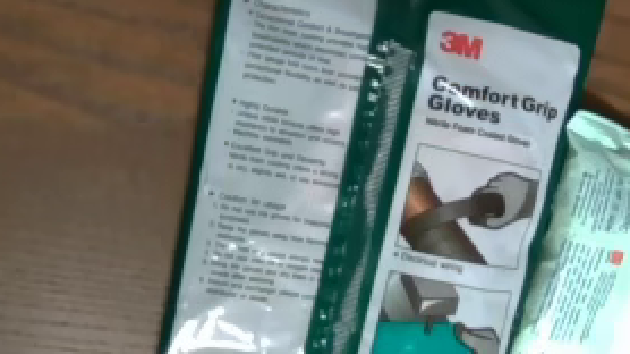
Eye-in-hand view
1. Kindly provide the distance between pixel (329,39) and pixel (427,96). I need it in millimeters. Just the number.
41
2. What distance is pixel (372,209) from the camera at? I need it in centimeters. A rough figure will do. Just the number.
27
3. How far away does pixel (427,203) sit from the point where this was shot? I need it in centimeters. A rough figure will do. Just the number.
27
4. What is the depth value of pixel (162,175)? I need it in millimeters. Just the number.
274
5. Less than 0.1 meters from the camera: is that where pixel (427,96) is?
No
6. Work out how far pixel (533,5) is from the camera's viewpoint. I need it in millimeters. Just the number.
279
